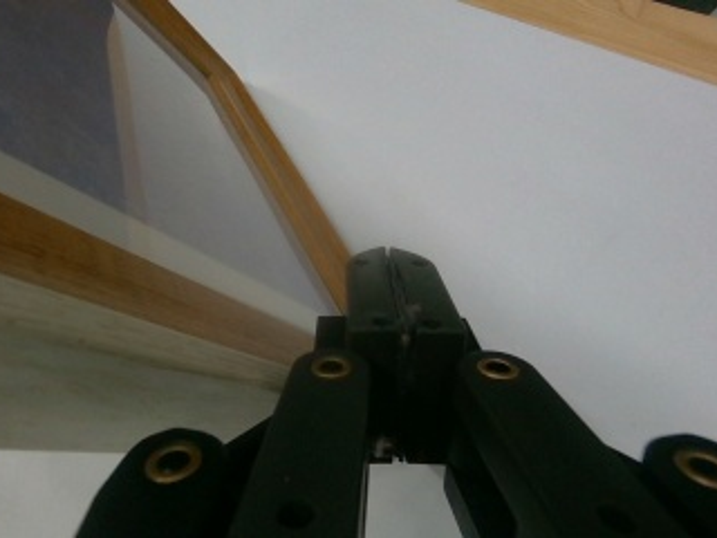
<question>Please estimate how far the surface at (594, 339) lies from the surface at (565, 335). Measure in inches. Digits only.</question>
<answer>0.4</answer>
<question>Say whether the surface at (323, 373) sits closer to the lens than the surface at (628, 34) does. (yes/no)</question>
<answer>yes</answer>
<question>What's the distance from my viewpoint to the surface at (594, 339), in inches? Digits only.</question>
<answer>7.6</answer>
